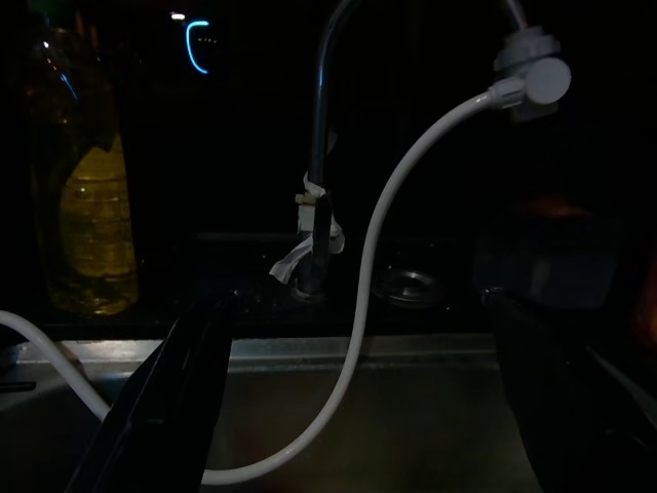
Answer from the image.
[INFO] pixel x=559, y=280 camera distance: 15.9 inches
[INFO] the tap seen at x=320, y=124 camera distance: 13.7 inches
[INFO] 3D dist the tap seen at x=320, y=124 to pixel x=648, y=345: 13.4 inches
[INFO] pixel x=648, y=345 range from camera: 14.1 inches
[INFO] depth reading for pixel x=65, y=154: 13.4 inches
[INFO] depth reading for pixel x=53, y=367: 12.5 inches
[INFO] camera-to-pixel x=650, y=345 distance: 14.0 inches
[INFO] pixel x=273, y=361 camera depth: 14.2 inches
